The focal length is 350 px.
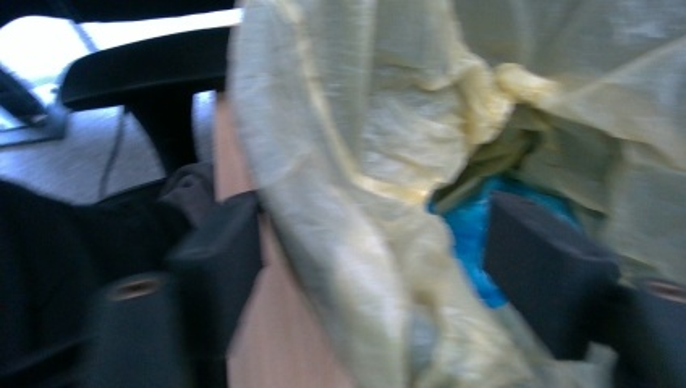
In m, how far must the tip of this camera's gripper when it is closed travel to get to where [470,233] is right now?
0.182

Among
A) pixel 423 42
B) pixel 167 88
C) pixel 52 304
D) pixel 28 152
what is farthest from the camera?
pixel 28 152

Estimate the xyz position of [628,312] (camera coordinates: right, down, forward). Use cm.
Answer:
(4.9, 2.1, 6.0)

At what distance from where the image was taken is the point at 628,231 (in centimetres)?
21.6

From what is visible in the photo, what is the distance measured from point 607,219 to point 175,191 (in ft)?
1.486

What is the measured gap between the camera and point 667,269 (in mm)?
208

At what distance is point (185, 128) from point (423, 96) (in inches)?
15.67

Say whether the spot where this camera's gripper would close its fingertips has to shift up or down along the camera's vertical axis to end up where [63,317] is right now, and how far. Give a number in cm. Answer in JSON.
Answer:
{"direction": "down", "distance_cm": 10.0}

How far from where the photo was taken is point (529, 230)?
78mm

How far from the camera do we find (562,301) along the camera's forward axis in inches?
2.67

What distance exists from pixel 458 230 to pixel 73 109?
1.538 ft

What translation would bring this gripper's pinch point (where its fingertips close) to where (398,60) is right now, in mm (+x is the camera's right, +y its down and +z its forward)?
(23, -82, 87)

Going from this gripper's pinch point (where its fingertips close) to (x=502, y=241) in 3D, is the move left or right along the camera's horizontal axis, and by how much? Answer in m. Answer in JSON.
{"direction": "right", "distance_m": 0.032}

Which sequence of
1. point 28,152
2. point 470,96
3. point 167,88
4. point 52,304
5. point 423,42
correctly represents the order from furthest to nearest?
point 28,152
point 167,88
point 52,304
point 470,96
point 423,42

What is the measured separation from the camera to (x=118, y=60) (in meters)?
0.439

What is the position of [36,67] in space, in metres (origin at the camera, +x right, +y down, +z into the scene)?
(-1.084, -0.449, 1.238)

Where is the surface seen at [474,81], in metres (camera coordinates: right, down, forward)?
(0.085, -0.072, 0.224)

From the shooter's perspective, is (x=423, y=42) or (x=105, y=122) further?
(x=105, y=122)

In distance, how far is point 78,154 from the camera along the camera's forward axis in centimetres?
115.6

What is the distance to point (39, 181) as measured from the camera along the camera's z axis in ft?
3.625

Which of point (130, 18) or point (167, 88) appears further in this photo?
point (130, 18)

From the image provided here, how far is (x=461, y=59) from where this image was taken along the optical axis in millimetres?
216

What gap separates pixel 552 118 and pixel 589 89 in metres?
0.032

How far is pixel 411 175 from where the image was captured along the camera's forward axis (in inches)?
8.67

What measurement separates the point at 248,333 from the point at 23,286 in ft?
0.611

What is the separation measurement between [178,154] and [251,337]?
0.332m

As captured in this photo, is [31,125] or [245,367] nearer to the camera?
[245,367]
